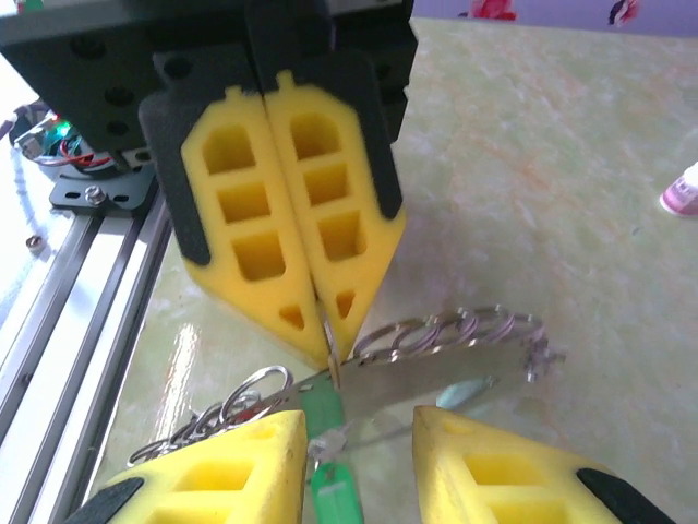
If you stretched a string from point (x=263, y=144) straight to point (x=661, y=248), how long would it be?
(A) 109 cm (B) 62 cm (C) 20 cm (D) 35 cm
D
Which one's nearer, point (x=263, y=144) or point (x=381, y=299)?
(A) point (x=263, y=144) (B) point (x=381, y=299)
A
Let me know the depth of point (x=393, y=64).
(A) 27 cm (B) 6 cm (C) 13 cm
C
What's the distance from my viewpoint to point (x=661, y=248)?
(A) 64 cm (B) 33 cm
B
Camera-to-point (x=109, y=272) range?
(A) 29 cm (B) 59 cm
A
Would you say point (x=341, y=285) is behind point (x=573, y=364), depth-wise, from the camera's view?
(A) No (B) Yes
A
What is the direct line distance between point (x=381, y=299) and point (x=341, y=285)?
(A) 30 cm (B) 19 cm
B
